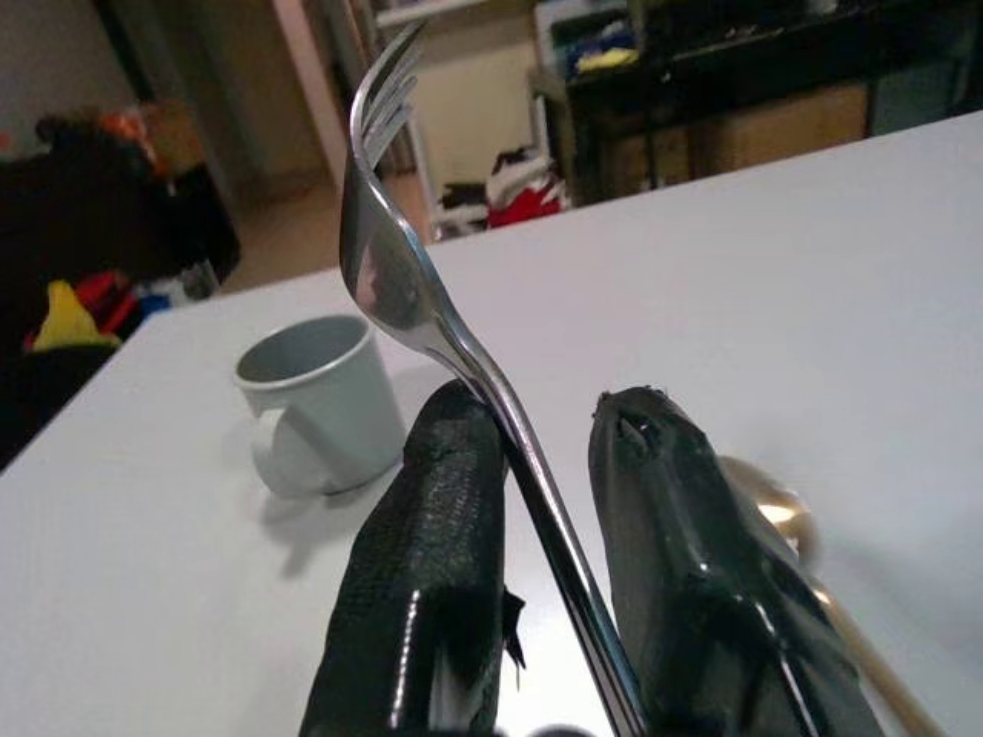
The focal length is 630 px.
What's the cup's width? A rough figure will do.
approx. 8 centimetres
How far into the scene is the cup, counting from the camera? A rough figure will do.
approx. 33 centimetres
